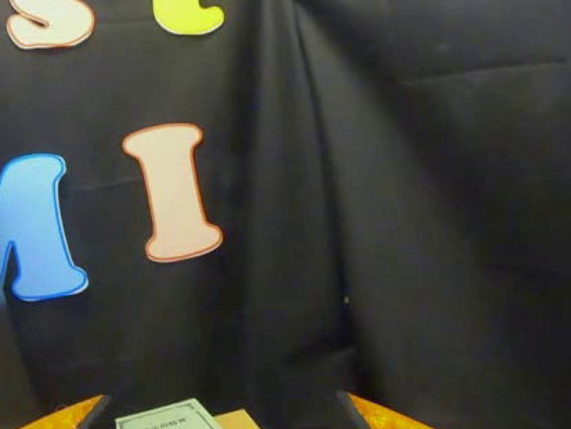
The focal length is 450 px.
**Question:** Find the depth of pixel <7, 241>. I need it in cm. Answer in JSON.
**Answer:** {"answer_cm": 66.6}

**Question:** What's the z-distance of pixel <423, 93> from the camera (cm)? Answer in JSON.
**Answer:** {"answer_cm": 78.1}

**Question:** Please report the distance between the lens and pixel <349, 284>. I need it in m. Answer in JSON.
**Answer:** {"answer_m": 0.903}

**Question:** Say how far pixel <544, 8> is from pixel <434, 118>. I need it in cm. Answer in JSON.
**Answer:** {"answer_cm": 32.8}

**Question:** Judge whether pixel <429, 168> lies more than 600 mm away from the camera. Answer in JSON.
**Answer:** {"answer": true}

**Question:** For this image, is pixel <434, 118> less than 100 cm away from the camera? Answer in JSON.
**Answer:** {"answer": true}

